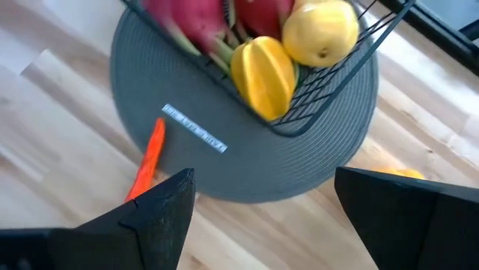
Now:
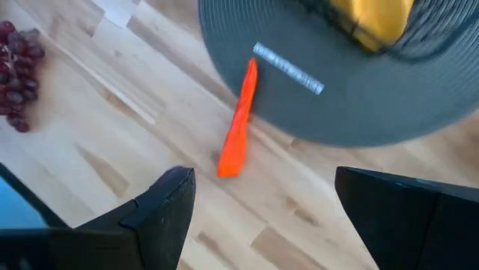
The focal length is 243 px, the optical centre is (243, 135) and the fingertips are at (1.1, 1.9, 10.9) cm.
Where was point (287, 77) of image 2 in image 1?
[194, 136]
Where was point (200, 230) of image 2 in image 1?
out of view
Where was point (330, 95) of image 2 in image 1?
[231, 155]
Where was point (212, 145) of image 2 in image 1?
[111, 202]
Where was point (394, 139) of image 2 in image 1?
[285, 194]
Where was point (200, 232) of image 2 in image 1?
out of view
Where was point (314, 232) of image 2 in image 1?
out of view
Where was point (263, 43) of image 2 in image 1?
[172, 104]
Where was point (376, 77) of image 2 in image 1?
[268, 143]
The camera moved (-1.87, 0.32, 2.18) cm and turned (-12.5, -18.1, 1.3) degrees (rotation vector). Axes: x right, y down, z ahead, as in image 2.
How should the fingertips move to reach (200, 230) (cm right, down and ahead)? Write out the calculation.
Same point in image 1: out of view, so can't triangulate
Depth by eye ≈ 34.0 cm
Right of the camera ≈ -6.1 cm
Down from the camera ≈ 13.5 cm
From the fingertips = (right, down, depth) - fingertips = (-6.1, 13.5, 34.0) - (1.1, 1.9, 10.9) = (-7.2, 11.6, 23.1) cm
Between the fingers? no
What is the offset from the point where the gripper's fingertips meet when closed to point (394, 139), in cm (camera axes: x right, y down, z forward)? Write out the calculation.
Same point in image 1: (285, 194)
Lens distortion: small, but there's too little parallax to triangulate reliably
Depth by eye ≈ 28.0 cm
Right of the camera ≈ 17.6 cm
Down from the camera ≈ 0.5 cm
From the fingertips = (right, down, depth) - fingertips = (17.6, 0.5, 28.0) - (1.1, 1.9, 10.9) = (16.5, -1.4, 17.1) cm
Between the fingers? no
